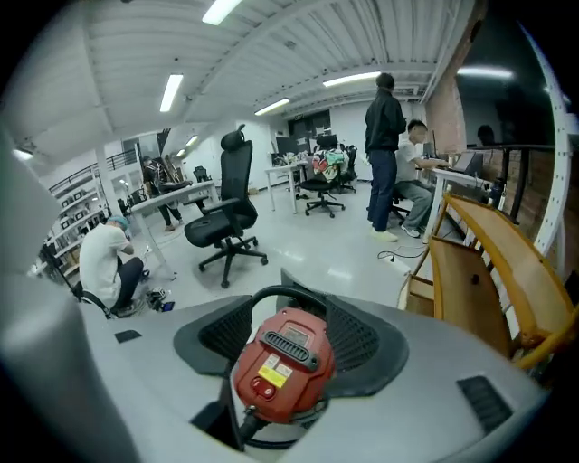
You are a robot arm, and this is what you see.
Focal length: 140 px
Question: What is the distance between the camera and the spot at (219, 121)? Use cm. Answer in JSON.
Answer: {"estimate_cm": 355.5}

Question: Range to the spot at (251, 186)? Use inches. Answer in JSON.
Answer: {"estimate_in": 170.8}

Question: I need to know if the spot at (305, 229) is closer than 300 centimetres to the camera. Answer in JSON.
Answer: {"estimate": true}

